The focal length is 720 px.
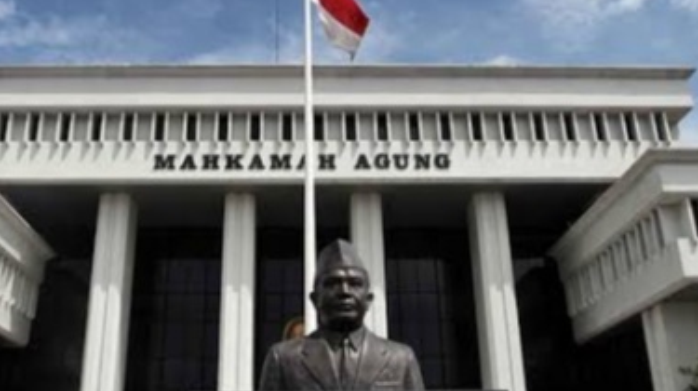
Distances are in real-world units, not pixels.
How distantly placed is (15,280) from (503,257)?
82.2 feet

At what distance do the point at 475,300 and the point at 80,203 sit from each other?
878 inches

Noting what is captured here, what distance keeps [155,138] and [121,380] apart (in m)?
12.5

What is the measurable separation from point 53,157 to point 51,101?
10.7 ft

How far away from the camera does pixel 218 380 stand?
112 ft

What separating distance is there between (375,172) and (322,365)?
1185 inches

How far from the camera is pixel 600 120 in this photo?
130 ft

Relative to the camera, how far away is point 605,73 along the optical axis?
40.1 meters

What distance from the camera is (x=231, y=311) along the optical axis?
3469 centimetres

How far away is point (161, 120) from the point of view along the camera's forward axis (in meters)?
38.0

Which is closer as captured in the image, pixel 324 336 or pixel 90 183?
pixel 324 336

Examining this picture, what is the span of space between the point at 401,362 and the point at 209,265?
1386 inches

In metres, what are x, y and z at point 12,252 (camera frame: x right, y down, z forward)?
(-16.76, 2.81, 34.80)

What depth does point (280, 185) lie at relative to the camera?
36898 millimetres

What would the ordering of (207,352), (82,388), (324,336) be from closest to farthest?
(324,336) → (82,388) → (207,352)

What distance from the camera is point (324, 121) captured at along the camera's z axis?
126ft

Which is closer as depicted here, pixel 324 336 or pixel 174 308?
pixel 324 336

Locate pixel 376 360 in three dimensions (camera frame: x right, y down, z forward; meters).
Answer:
(0.28, 1.66, 7.19)

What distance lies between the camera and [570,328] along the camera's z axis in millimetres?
40353

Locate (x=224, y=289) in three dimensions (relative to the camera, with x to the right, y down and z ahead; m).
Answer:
(-6.22, 4.68, 35.37)

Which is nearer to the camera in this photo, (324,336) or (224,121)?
(324,336)

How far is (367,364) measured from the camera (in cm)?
715

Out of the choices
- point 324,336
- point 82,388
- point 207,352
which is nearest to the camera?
point 324,336
